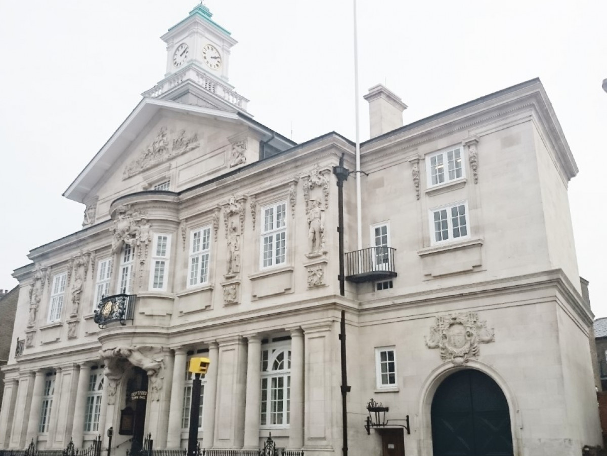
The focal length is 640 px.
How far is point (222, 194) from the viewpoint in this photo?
27.9m

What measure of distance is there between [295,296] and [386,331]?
361cm

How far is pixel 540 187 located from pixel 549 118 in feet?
11.0

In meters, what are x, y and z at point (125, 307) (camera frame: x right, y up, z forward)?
(-7.75, -3.47, 27.73)

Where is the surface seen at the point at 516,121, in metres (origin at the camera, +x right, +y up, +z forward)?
(6.93, 3.46, 21.07)

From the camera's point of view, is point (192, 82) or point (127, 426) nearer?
point (127, 426)

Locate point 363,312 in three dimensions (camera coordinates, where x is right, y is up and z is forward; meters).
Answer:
(2.15, -3.04, 23.03)

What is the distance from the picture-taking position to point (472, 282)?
2045cm

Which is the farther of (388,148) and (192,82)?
(192,82)

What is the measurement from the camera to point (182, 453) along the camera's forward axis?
24702mm

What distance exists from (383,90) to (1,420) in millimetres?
28403

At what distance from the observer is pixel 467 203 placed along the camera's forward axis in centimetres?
2149

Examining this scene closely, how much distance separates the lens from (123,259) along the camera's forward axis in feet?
99.1

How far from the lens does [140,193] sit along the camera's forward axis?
2952 cm

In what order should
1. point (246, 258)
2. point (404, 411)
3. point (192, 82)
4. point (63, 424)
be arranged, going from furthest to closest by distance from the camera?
point (192, 82) → point (63, 424) → point (246, 258) → point (404, 411)

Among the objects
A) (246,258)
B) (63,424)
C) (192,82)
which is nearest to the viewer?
(246,258)

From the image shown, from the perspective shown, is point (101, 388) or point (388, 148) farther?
point (101, 388)

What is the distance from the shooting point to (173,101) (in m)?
34.9

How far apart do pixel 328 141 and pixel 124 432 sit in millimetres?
15442

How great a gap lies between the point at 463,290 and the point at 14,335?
98.1 ft

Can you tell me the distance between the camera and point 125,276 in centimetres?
2981

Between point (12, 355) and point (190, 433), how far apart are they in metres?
30.0

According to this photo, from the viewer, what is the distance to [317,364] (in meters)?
21.9
